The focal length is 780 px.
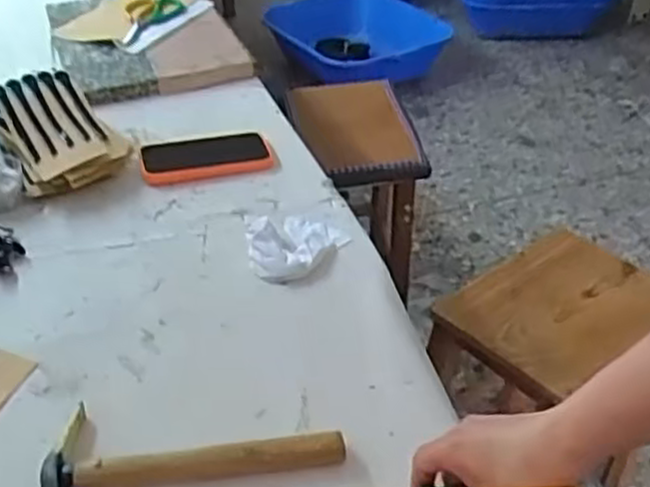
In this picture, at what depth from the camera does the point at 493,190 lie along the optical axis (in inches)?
89.57

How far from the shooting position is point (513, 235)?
2108 mm

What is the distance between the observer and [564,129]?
103.00 inches

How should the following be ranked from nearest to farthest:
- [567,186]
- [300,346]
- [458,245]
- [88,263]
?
[300,346] < [88,263] < [458,245] < [567,186]

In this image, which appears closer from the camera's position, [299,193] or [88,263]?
[88,263]

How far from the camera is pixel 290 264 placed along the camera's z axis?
825 millimetres

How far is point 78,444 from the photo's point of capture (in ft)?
2.146

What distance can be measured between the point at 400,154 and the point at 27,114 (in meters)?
0.981

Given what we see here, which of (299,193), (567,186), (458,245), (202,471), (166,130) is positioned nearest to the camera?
(202,471)

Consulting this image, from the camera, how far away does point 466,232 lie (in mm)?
2107

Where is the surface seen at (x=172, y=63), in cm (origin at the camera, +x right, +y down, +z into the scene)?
(-23.2, -27.4, 117.6)

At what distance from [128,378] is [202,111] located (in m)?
0.489

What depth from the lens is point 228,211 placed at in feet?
3.027

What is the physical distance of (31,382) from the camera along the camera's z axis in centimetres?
69.8

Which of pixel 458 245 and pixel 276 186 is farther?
pixel 458 245

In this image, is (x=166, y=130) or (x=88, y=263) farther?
(x=166, y=130)

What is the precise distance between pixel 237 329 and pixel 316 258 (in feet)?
0.411

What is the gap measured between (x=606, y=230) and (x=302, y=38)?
3.867 ft

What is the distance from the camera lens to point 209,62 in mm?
1185

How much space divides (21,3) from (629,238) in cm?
161.2

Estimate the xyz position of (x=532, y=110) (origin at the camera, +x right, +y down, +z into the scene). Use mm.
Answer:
(719, -462, 2741)

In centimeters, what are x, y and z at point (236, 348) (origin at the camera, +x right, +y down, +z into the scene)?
(-8.6, 10.2, 75.0)

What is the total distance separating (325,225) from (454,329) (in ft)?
1.085
